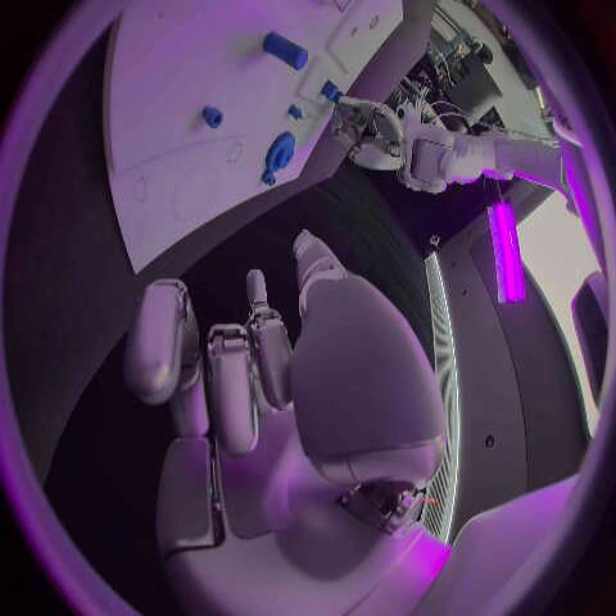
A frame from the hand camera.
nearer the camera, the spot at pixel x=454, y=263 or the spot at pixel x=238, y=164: the spot at pixel x=238, y=164
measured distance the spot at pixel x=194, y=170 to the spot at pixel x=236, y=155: 63 mm
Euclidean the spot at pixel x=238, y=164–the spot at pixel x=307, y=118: 148 mm
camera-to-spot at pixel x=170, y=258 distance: 207 mm
